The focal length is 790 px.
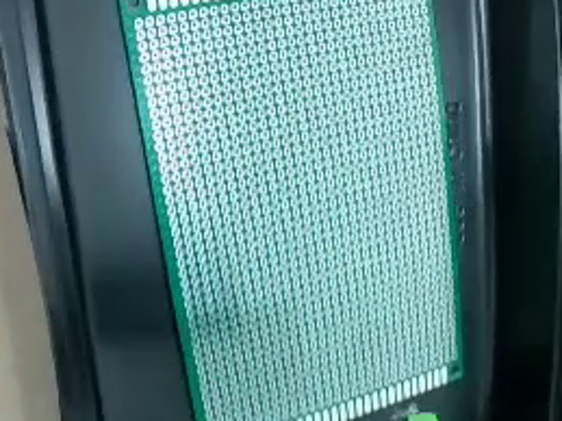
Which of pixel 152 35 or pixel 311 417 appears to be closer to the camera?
pixel 152 35

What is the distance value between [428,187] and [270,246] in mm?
47

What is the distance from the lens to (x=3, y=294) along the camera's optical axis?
16.6cm

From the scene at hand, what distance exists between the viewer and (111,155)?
0.555ft

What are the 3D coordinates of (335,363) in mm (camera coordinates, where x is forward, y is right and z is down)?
(205, 15, 40)

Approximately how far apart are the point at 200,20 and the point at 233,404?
9.5 cm

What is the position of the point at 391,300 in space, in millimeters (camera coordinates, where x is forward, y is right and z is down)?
(208, 30, 24)

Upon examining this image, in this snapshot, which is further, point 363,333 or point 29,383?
point 363,333

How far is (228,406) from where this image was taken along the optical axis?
0.637 ft

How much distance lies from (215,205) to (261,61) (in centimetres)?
3.5

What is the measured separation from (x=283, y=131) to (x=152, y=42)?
3.8cm

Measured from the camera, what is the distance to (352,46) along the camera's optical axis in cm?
19.0

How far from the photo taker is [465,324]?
220 mm

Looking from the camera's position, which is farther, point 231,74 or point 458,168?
point 458,168

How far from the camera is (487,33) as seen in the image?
0.202m

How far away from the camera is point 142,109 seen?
0.171 m

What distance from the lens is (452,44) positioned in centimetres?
20.0

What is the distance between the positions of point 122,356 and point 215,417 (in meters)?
0.031

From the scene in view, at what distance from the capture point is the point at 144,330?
180 millimetres

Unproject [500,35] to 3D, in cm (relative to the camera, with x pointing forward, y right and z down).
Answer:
(19.9, 5.8, -4.6)

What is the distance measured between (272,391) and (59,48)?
101mm
